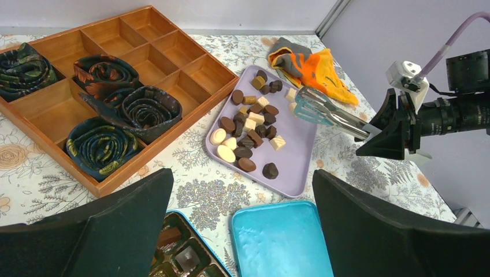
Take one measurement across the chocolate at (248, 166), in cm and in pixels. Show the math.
Actual span ≈ 3.5 cm
Edge pixels: (239, 159), (253, 170)
Span in pixels = √((253 − 239)² + (170 − 159)²) = 18 px
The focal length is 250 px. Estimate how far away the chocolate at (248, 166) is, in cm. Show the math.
Distance from the camera = focal length × actual span / span in pixels = 250 × 3.5 / 18 = 48.6 cm
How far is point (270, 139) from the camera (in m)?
0.54
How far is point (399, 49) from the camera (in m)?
0.74
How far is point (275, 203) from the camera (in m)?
0.46
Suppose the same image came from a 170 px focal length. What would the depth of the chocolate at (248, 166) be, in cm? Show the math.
Distance from the camera = focal length × actual span / span in pixels = 170 × 3.5 / 18 = 33.1 cm
